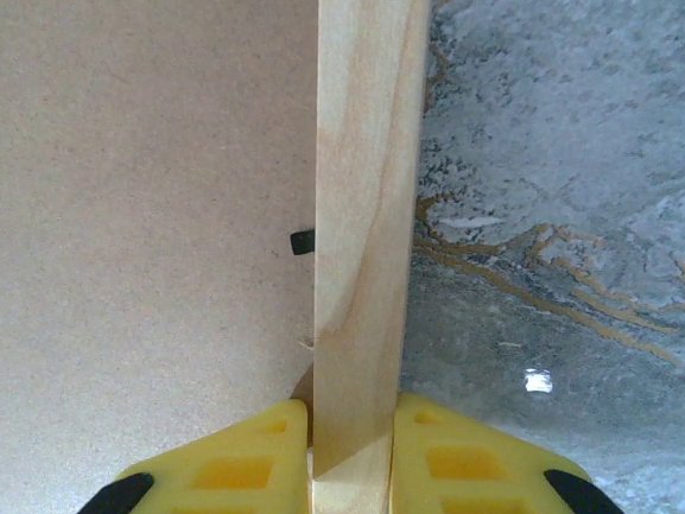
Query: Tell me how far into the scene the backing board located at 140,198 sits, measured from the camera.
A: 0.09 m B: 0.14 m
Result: A
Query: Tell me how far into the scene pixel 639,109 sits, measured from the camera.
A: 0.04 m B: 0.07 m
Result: B
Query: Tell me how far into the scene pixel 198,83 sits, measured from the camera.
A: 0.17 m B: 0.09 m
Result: B
